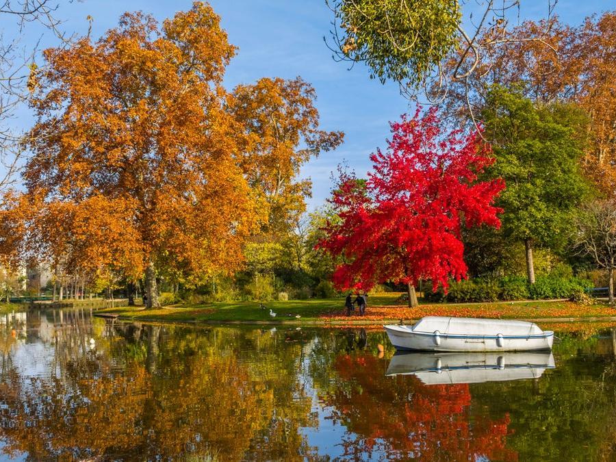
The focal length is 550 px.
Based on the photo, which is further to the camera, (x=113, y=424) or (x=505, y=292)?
(x=505, y=292)

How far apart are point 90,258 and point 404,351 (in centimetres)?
2036

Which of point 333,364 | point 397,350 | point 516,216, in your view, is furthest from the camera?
point 516,216

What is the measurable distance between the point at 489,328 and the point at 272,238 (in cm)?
3523

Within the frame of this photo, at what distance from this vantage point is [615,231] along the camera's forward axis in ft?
122

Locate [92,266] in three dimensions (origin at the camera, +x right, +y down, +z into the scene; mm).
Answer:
(-13202, 2173, 32814)

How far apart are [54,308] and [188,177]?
5217 centimetres

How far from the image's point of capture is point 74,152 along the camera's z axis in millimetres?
34377

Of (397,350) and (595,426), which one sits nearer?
(595,426)

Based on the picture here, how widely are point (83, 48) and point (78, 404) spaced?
27701 mm

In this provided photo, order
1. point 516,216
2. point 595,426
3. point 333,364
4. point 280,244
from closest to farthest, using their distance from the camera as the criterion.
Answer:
point 595,426 < point 333,364 < point 516,216 < point 280,244

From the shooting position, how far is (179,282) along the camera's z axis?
48180 mm

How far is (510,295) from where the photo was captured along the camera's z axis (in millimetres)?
33948

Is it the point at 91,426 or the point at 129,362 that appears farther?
the point at 129,362

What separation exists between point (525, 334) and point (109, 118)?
86.3ft

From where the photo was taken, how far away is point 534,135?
36521mm

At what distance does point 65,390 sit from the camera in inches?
557

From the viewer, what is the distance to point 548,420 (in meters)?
10.5

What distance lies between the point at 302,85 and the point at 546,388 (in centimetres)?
4426

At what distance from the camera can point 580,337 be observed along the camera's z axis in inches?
927

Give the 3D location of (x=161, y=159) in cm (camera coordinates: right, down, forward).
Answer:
(-984, -481, 3618)

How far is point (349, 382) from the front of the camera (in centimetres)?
1438

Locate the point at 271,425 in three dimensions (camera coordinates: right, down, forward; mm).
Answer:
(-690, 3632, 10212)
